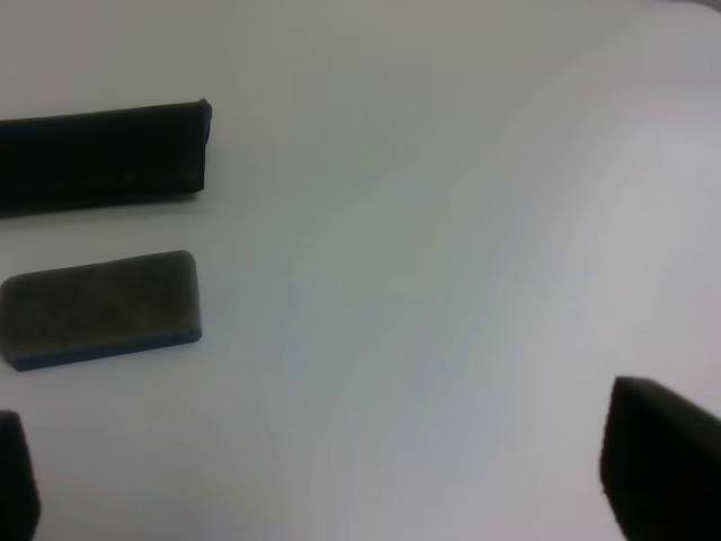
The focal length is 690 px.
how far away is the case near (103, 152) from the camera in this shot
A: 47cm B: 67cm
A
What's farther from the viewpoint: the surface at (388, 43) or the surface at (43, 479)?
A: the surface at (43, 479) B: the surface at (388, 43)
B
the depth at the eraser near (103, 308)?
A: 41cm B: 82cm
A
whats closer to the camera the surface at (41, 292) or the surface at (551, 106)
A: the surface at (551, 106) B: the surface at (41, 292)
B
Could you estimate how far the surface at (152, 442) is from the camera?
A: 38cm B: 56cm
A
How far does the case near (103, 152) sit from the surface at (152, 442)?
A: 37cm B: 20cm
B
